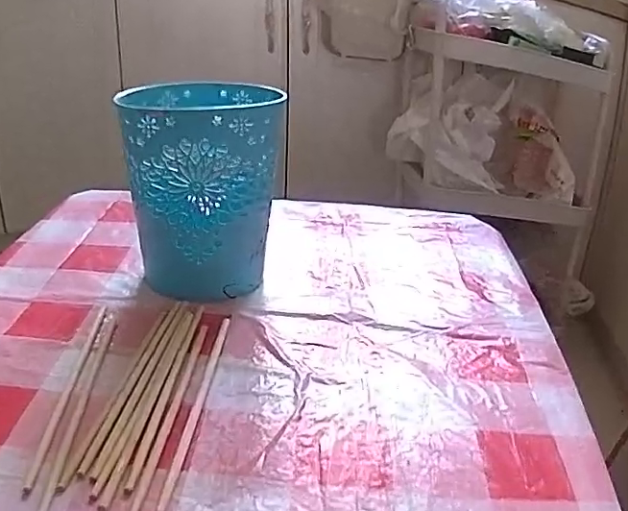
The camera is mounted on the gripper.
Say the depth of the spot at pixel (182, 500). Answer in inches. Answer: 10.7
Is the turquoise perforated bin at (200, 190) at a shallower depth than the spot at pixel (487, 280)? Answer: yes
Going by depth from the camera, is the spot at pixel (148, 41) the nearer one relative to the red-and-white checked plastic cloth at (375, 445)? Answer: no
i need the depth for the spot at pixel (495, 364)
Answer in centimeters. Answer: 41.6
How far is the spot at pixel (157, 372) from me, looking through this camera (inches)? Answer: 14.6
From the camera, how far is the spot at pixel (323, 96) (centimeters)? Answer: 127.8
